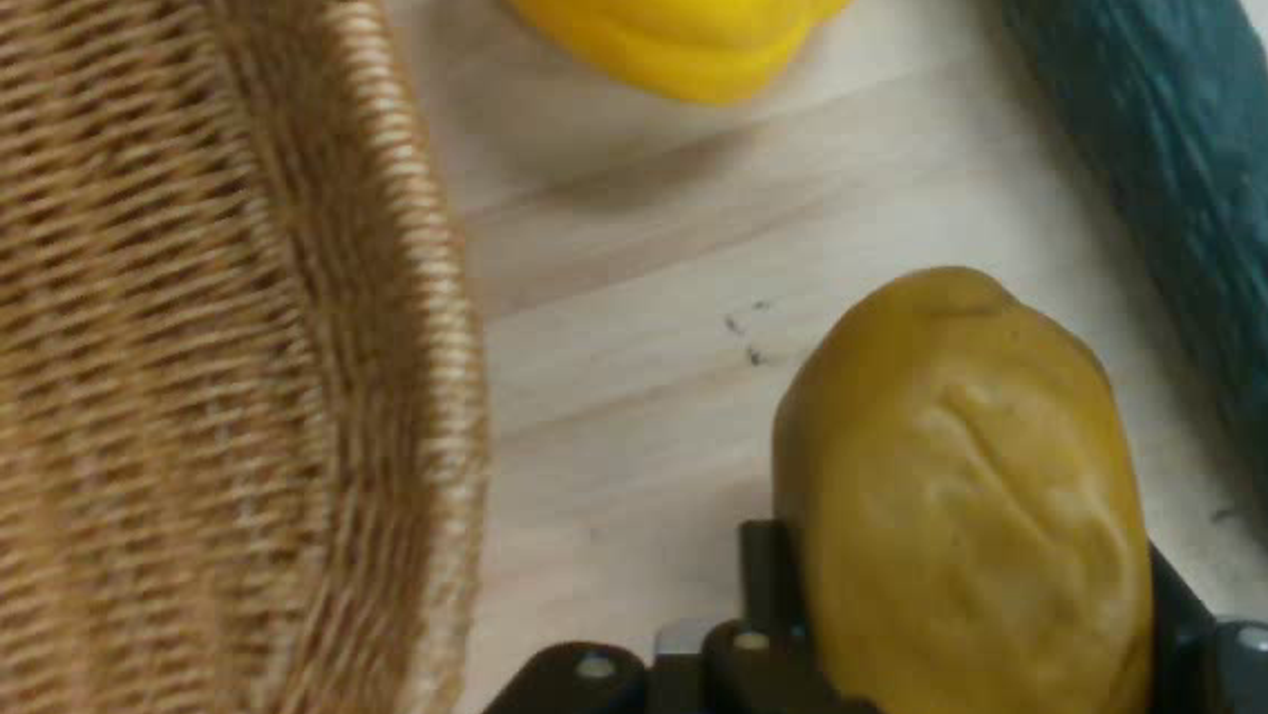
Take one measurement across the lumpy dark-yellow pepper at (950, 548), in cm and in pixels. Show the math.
Real size ≈ 4.0 cm
Edge pixels: (804, 579), (1142, 509)
Size in the image = √((1142 - 804)² + (579 - 509)²) = 345 px
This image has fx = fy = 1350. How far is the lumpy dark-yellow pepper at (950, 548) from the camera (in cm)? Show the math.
Depth = focal length × real size / size in the image = 1350 × 4.0 / 345 = 15.7 cm
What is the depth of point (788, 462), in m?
0.170
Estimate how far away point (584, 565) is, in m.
0.279
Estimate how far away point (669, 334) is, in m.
0.284
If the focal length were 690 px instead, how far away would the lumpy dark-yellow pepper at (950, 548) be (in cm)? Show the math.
Depth = focal length × real size / size in the image = 690 × 4.0 / 345 = 8.0 cm
